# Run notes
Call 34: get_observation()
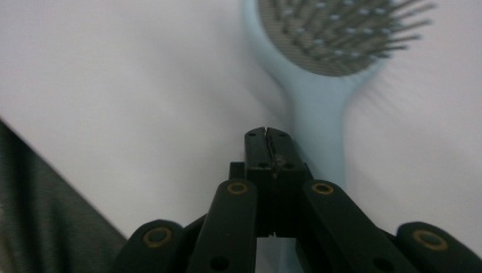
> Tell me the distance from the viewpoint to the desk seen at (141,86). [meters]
0.116 m
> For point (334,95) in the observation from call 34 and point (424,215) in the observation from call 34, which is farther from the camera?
Point (424,215) in the observation from call 34
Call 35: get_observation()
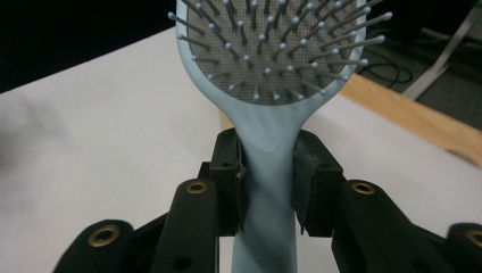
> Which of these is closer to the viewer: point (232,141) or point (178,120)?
Point (232,141)
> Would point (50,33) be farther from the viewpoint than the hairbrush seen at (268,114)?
Yes
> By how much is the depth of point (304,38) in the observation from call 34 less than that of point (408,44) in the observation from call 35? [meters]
1.608 m
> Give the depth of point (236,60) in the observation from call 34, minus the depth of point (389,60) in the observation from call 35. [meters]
-1.464 m
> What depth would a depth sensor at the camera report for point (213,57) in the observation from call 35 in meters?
0.079 m
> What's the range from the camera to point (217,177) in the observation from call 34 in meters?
0.113 m
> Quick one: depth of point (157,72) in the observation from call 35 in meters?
0.434 m
